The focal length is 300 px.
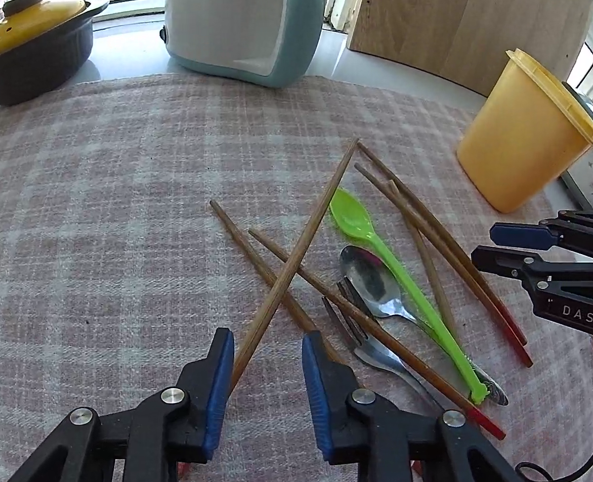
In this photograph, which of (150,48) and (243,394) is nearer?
(243,394)

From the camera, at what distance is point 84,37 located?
0.218m

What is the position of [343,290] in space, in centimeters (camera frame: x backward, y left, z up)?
(-17.0, -2.7, -2.8)

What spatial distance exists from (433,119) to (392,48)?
0.163m

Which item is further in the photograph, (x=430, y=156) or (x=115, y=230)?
(x=430, y=156)

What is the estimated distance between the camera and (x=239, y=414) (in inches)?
5.19

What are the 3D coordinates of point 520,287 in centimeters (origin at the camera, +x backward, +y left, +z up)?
(-22.4, -21.0, -3.8)

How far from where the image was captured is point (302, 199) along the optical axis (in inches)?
8.18

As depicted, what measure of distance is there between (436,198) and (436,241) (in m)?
0.051

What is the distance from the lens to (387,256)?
0.612 feet

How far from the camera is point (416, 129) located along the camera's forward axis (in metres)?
0.296

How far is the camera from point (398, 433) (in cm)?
6.0

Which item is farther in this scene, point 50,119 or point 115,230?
point 50,119

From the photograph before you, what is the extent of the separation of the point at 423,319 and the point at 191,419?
0.501ft

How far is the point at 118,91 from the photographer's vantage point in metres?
0.230

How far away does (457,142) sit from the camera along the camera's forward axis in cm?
31.2

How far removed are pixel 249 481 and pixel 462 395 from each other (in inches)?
5.32

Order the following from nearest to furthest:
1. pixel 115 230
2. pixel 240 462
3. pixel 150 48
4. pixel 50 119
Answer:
pixel 240 462
pixel 115 230
pixel 50 119
pixel 150 48

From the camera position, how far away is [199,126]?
223mm

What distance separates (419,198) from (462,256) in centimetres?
5.9

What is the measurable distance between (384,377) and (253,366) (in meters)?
0.076

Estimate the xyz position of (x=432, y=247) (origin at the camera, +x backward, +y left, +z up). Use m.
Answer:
(-0.216, -0.103, -0.004)

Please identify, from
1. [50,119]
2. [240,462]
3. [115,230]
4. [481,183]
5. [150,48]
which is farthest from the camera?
[150,48]
